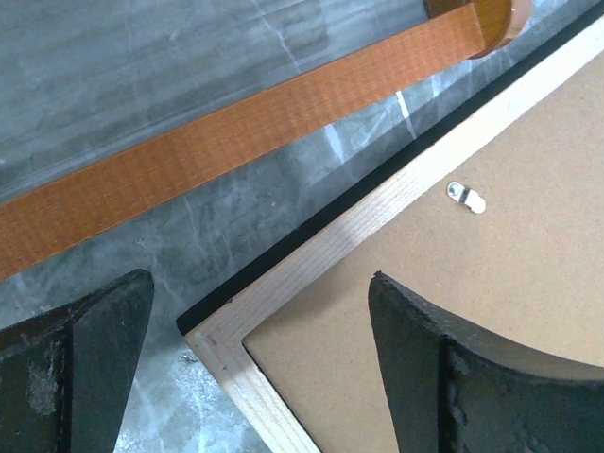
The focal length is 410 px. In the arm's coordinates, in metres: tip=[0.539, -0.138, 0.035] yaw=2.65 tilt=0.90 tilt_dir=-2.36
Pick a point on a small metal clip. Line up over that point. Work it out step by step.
Small metal clip: pixel (463, 194)
Where the gripper would land: (256, 276)
Error right in the image ≈ 0.102 m
Error up in the image ≈ 0.033 m
Image right, in the arm's axes = (cos(yaw), sin(yaw)) = (cos(2.65), sin(2.65)) = (-0.882, 0.472)
Image up, in the arm's axes = (-sin(yaw), cos(yaw)) = (-0.472, -0.882)
Move = error right × image right + error up × image up = 0.102 × (-0.882, 0.472) + 0.033 × (-0.472, -0.882) = (-0.106, 0.019) m
Goal = tip + move = (0.539, -0.138) + (-0.106, 0.019) = (0.433, -0.119) m
Distance to move = √((-0.106)² + 0.019²) = 0.108 m
Lined up before moving (within 0.02 m)? 0.108 ≥ 0.02, so no
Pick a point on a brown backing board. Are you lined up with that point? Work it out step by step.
Brown backing board: pixel (552, 269)
Where the gripper would land: (256, 276)
Error right in the image ≈ 0.172 m
Error up in the image ≈ -0.005 m
Image right, in the arm's axes = (cos(yaw), sin(yaw)) = (cos(2.65), sin(2.65)) = (-0.882, 0.472)
Image up, in the arm's axes = (-sin(yaw), cos(yaw)) = (-0.472, -0.882)
Move = error right × image right + error up × image up = 0.172 × (-0.882, 0.472) + (-0.005) × (-0.472, -0.882) = (-0.149, 0.086) m
Goal = tip + move = (0.539, -0.138) + (-0.149, 0.086) = (0.390, -0.052) m
Distance to move = √((-0.149)² + 0.086²) = 0.172 m
Lined up (within 0.02 m)? 0.172 ≥ 0.02, so no
